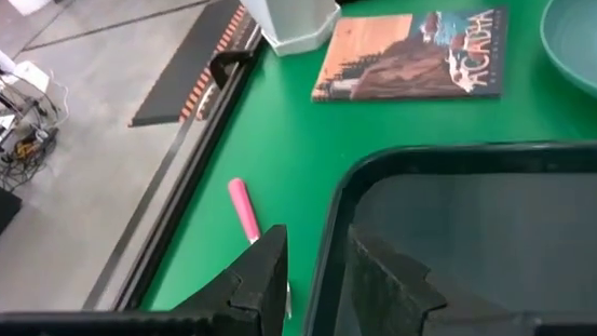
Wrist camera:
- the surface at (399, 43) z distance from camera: 46.0 cm
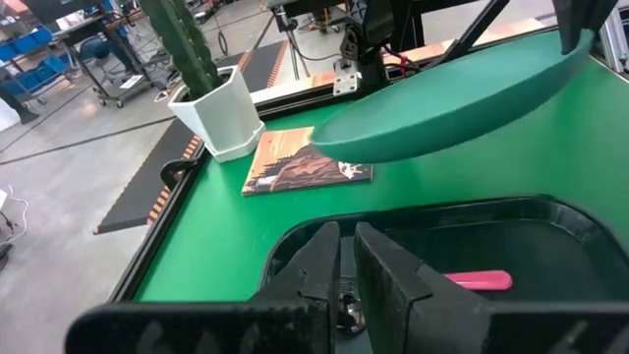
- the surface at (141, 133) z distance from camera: 317.6 cm
